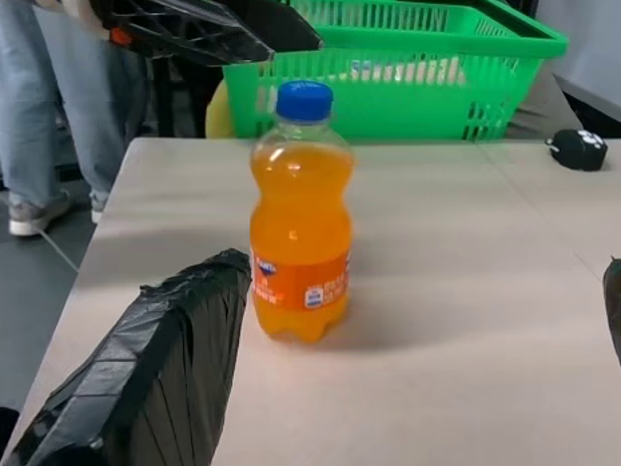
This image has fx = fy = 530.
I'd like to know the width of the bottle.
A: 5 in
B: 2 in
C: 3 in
B: 2 in
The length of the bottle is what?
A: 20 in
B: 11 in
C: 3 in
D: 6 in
D: 6 in
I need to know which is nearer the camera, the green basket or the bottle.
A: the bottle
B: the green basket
A: the bottle
